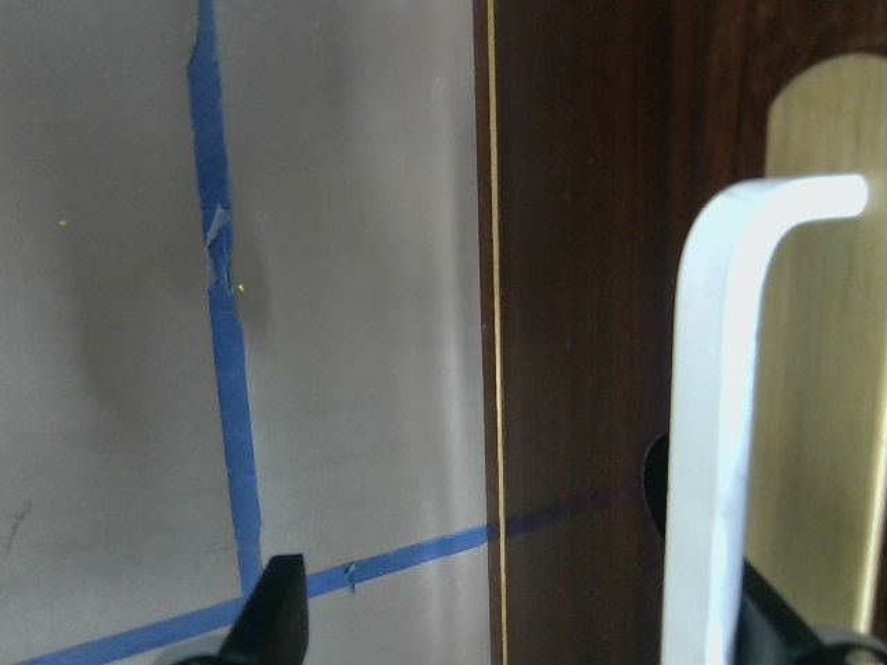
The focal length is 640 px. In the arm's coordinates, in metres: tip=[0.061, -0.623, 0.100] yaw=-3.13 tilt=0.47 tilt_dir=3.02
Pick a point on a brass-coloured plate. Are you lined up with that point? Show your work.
Brass-coloured plate: pixel (832, 279)
Going straight down, the gripper lands at: (359, 443)
Gap right in the picture ≈ 0.053 m
Gap up in the picture ≈ 0.071 m
Picture right, in the arm's axes = (cos(yaw), sin(yaw)) = (cos(-3.13), sin(-3.13)) = (-1.000, -0.012)
Picture up, in the arm's axes = (-sin(yaw), cos(yaw)) = (0.012, -1.000)
Move = gap right × picture right + gap up × picture up = 0.053 × (-1.000, -0.012) + 0.071 × (0.012, -1.000) = (-0.052, -0.072) m
Target = tip + move = (0.061, -0.623) + (-0.052, -0.072) = (0.009, -0.695) m
Distance to move = √((-0.052)² + (-0.072)²) = 0.089 m
Lined up (within 0.02 m)? 0.089 ≥ 0.02, so no
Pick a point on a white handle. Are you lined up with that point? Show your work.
White handle: pixel (715, 417)
Going straight down, the gripper lands at: (359, 443)
Gap right in the picture ≈ 0.018 m
Gap up in the picture ≈ 0.049 m
Picture right, in the arm's axes = (cos(yaw), sin(yaw)) = (cos(-3.13), sin(-3.13)) = (-1.000, -0.012)
Picture up, in the arm's axes = (-sin(yaw), cos(yaw)) = (0.012, -1.000)
Move = gap right × picture right + gap up × picture up = 0.018 × (-1.000, -0.012) + 0.049 × (0.012, -1.000) = (-0.017, -0.049) m
Target = tip + move = (0.061, -0.623) + (-0.017, -0.049) = (0.044, -0.672) m
Distance to move = √((-0.017)² + (-0.049)²) = 0.052 m
Lined up (within 0.02 m)? 0.052 ≥ 0.02, so no
